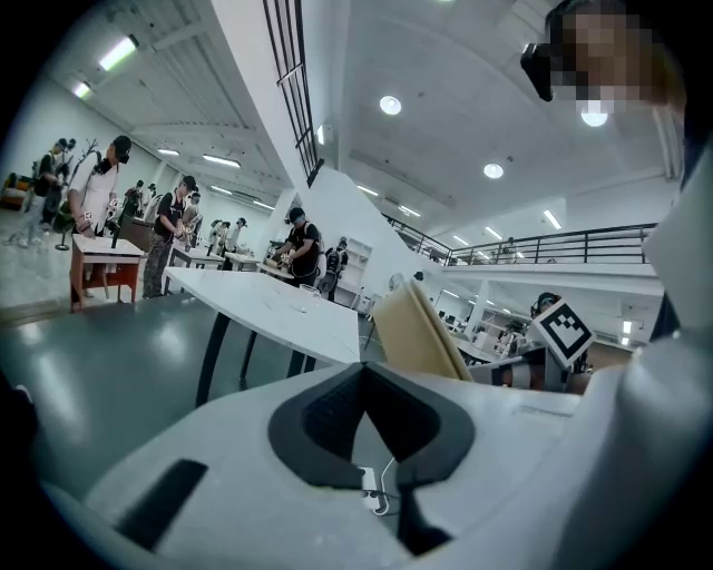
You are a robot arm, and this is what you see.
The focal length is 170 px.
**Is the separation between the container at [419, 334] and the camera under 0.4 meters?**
Yep.

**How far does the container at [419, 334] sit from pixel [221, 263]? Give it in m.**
2.885 meters.

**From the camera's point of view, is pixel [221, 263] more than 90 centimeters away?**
Yep.

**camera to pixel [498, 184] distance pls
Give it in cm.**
421.8 centimeters.

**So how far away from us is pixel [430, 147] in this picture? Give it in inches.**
174.6 inches.

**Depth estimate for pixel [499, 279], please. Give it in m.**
3.927 meters.

